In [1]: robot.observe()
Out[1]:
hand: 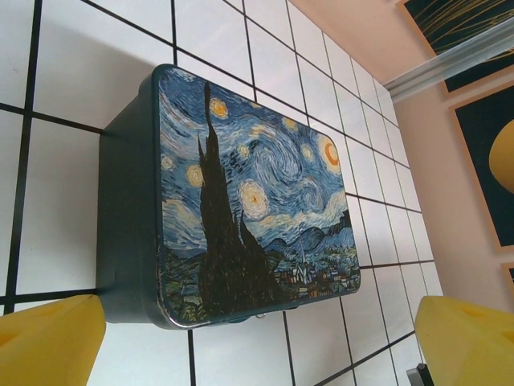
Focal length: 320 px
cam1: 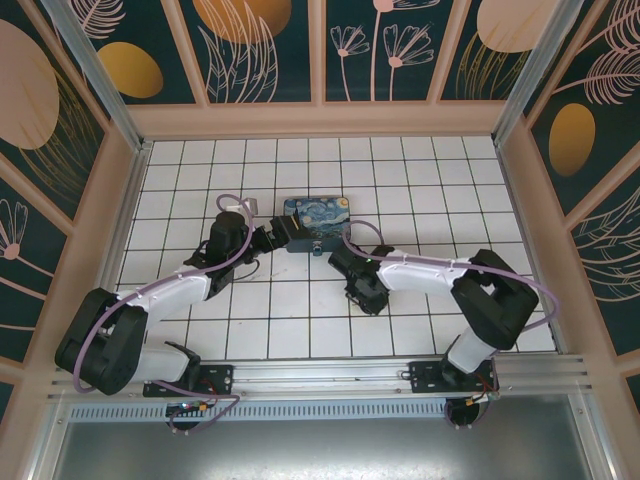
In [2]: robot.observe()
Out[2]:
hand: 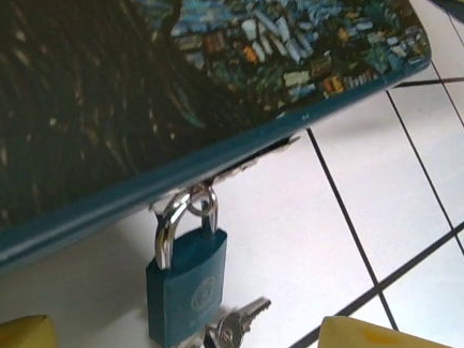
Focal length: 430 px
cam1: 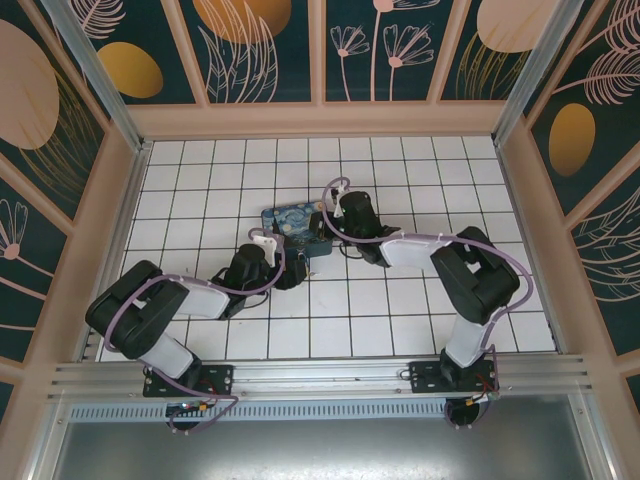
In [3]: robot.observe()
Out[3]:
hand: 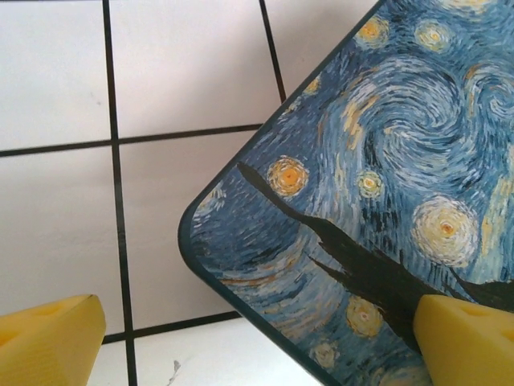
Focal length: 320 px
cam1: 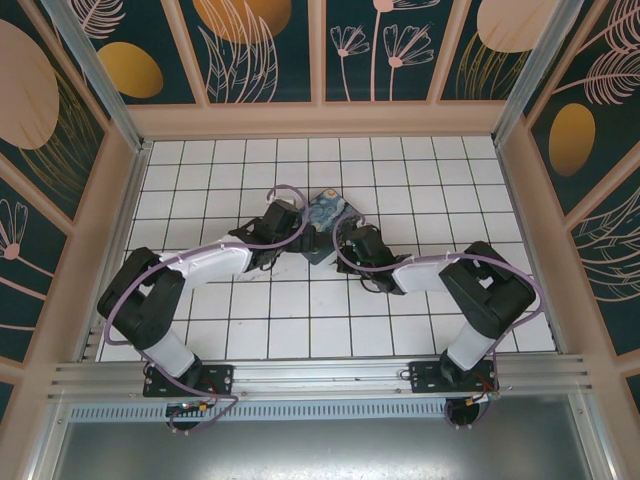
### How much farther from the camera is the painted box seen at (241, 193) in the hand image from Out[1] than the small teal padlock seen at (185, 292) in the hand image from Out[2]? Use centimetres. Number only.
6.9

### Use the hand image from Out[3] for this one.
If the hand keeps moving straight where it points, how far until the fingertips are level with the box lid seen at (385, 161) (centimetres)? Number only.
3.6

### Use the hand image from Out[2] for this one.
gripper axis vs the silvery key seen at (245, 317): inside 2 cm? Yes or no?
no

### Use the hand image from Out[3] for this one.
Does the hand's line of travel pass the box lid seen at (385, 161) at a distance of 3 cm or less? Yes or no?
no

